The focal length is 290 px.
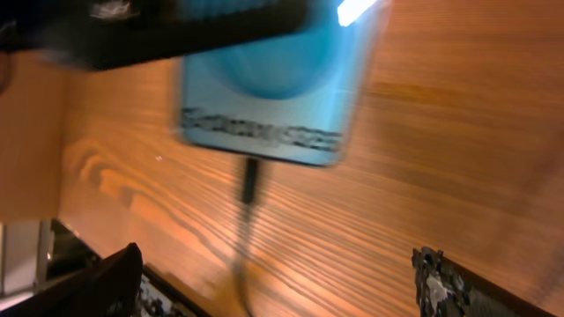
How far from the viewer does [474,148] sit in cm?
24.0

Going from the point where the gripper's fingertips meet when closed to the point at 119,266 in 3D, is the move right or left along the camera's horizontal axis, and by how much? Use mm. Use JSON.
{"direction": "left", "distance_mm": 46}

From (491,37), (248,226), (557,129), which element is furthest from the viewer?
(248,226)

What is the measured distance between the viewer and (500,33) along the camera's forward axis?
229 millimetres

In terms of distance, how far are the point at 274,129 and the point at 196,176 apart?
345 millimetres

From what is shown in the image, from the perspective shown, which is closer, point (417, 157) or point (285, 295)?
point (417, 157)

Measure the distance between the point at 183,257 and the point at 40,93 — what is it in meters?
0.547

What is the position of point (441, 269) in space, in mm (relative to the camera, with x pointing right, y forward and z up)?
(46, 81, -32)

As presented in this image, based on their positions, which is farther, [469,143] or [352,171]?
[352,171]

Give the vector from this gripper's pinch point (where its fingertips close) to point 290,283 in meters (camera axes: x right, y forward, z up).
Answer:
(0.014, 0.250, -0.118)

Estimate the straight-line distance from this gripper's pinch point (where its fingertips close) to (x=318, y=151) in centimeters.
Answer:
4.5

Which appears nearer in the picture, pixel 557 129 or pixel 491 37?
pixel 557 129

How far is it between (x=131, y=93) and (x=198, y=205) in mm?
264

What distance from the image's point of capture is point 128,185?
1.776 feet

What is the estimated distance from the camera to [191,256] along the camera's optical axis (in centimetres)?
44.3

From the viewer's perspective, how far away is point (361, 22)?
10.3cm

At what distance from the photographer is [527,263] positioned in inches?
8.78

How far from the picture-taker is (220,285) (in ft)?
1.346

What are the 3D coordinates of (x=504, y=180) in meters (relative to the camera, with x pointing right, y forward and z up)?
(0.183, 0.230, -0.018)

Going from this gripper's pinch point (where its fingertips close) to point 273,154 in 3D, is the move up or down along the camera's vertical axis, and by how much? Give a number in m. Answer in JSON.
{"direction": "up", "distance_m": 0.036}

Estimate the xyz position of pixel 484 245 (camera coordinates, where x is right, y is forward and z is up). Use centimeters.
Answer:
(17.2, 23.8, -7.4)

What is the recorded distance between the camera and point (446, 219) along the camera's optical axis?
0.253m

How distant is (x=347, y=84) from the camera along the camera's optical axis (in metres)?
0.107

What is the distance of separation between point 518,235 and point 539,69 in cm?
13.0

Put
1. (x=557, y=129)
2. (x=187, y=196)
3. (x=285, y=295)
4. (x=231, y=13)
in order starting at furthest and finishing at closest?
(x=187, y=196)
(x=285, y=295)
(x=557, y=129)
(x=231, y=13)

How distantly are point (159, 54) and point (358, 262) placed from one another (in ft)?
0.917

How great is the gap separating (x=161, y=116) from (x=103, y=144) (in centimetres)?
20.8
